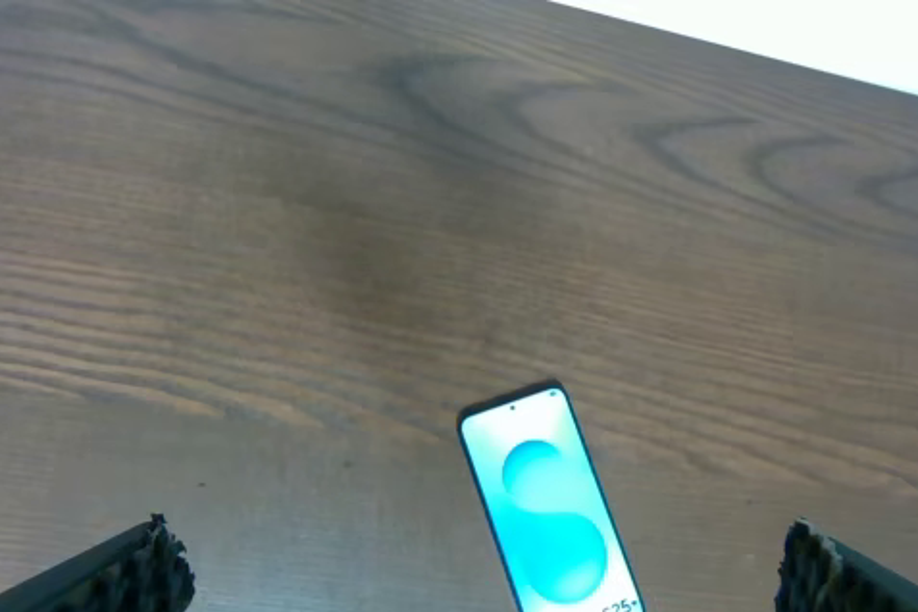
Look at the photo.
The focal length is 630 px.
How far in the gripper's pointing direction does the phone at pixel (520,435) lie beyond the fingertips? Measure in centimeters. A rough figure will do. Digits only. 26
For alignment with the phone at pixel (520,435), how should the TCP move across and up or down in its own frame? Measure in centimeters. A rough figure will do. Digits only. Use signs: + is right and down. 2, 15
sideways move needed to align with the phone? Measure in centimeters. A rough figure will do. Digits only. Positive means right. 2
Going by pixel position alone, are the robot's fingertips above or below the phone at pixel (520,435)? below
